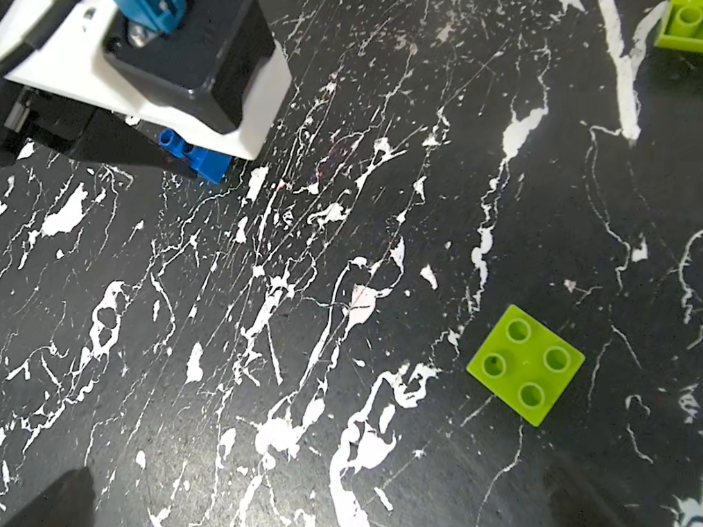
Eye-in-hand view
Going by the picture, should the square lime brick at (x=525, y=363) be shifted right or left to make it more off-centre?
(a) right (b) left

(a) right

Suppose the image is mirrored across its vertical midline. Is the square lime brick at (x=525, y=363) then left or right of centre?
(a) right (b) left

(b) left

